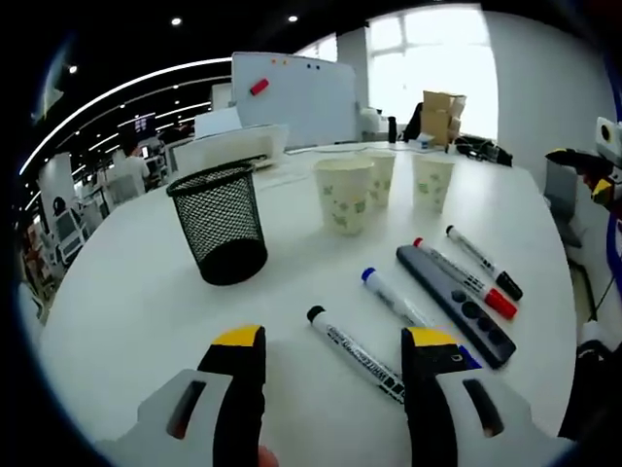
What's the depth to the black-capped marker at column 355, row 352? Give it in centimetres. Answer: Roughly 10.7 cm.
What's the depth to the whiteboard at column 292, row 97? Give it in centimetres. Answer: Roughly 97.2 cm.
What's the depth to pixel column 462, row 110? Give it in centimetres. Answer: Roughly 115.1 cm.
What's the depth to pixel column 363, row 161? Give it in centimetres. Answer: Roughly 23.8 cm.
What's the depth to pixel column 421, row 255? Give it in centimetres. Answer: Roughly 18.2 cm.
